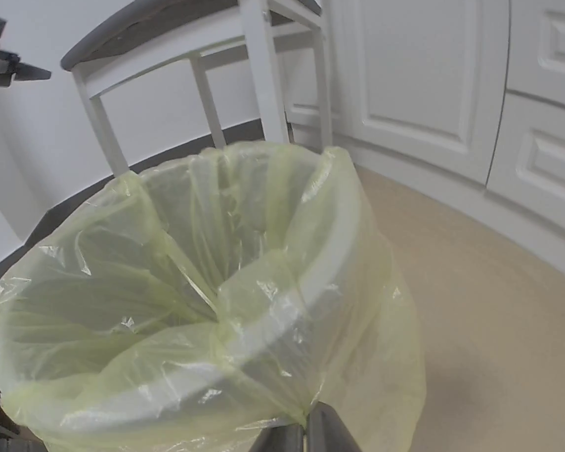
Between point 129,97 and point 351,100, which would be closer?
point 351,100

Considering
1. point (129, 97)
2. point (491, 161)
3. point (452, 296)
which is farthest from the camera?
point (129, 97)

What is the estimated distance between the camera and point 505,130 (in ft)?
1.088

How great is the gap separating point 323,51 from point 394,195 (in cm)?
38.0

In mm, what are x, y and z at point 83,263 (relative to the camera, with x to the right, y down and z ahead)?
(-159, 24, 174)

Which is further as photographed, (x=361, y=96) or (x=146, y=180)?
(x=361, y=96)

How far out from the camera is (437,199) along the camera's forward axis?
0.534m

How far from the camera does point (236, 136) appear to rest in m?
1.162

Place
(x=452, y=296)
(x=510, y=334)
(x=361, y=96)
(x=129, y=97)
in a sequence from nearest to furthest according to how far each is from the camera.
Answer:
1. (x=510, y=334)
2. (x=452, y=296)
3. (x=361, y=96)
4. (x=129, y=97)

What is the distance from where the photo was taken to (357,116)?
66.2 centimetres

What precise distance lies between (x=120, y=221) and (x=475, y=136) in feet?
1.774

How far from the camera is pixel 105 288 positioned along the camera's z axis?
183 millimetres

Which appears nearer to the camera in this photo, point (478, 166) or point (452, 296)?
point (452, 296)

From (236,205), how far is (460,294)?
1.119ft

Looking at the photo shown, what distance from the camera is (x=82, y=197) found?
0.956 m

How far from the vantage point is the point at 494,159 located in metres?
0.369

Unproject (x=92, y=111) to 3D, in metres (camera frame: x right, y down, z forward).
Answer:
(-0.341, -0.219, 0.395)

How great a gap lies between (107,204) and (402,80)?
0.572m

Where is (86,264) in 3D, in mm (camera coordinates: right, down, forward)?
(-157, 24, 175)

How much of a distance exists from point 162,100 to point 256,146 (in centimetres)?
100.0

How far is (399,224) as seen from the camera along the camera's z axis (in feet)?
1.608

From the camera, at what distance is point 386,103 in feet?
1.818

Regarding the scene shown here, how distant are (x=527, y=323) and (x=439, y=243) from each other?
0.205 meters
